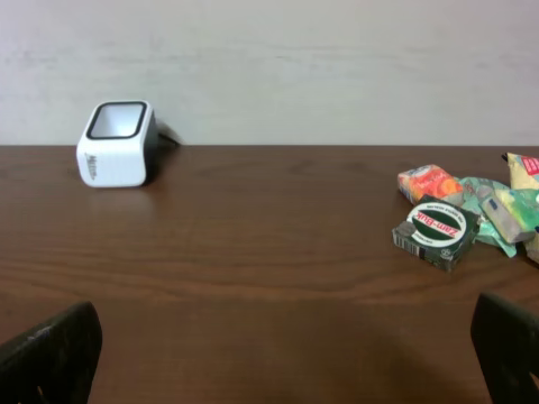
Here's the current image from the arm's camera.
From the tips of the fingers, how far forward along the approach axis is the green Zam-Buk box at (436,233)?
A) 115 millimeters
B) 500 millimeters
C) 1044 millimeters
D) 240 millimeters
D) 240 millimeters
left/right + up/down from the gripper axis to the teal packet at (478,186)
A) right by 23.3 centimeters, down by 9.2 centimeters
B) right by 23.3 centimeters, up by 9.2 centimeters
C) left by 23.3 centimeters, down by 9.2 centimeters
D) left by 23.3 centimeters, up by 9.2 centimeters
A) right by 23.3 centimeters, down by 9.2 centimeters
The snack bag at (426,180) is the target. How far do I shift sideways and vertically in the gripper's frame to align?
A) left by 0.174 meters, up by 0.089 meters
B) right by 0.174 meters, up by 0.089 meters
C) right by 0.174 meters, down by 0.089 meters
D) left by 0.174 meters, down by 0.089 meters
C) right by 0.174 meters, down by 0.089 meters
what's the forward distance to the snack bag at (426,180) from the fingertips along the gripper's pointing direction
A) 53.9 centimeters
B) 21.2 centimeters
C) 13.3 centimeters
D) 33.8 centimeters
D) 33.8 centimeters
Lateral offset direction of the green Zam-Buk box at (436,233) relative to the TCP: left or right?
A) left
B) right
B) right
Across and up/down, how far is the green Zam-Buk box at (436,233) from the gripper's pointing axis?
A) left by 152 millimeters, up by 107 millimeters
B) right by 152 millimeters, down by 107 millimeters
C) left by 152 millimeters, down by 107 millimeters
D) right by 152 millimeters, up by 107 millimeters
B) right by 152 millimeters, down by 107 millimeters
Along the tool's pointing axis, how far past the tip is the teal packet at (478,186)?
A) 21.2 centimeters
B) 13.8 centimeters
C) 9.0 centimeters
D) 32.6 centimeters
D) 32.6 centimeters
